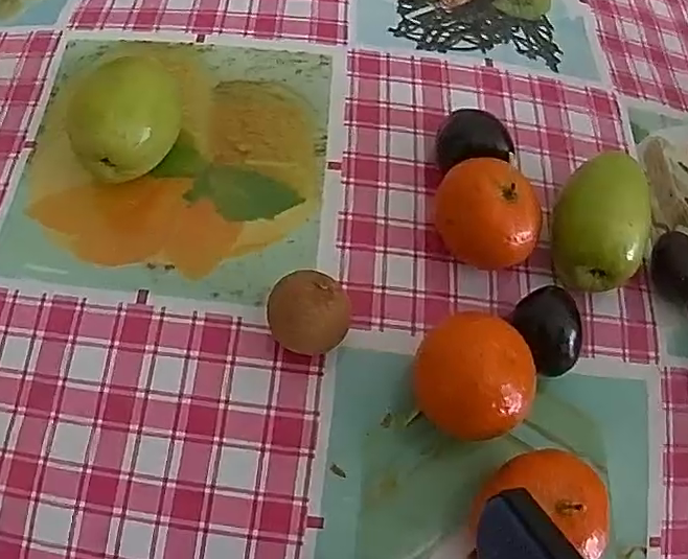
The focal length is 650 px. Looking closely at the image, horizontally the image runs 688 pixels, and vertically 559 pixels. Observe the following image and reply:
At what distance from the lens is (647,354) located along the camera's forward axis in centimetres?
21.3

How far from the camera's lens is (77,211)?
21.0 centimetres

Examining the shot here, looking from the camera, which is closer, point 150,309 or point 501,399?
point 501,399

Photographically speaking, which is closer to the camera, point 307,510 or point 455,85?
point 307,510

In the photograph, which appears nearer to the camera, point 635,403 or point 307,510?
point 307,510

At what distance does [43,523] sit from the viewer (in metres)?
0.16

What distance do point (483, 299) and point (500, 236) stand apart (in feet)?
0.09

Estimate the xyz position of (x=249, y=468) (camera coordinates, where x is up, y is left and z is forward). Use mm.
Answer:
(-55, 27, 181)

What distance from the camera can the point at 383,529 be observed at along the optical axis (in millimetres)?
179

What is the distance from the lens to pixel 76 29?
0.808 ft

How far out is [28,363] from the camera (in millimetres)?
186

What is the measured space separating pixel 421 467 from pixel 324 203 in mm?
95

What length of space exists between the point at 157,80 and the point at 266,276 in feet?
0.25

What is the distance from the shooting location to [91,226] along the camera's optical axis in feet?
0.69

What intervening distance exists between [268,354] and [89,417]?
59 mm

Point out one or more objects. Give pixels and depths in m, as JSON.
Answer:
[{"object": "round green fruit", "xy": [123, 117], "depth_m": 0.193}, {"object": "small brown kiwi", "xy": [310, 310], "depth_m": 0.182}, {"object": "oblong green fruit", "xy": [604, 222], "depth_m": 0.196}, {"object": "tabletop", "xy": [121, 428], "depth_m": 0.181}]

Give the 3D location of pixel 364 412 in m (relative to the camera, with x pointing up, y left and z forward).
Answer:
(-0.040, -0.007, 0.193)

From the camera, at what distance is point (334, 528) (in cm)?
17.7
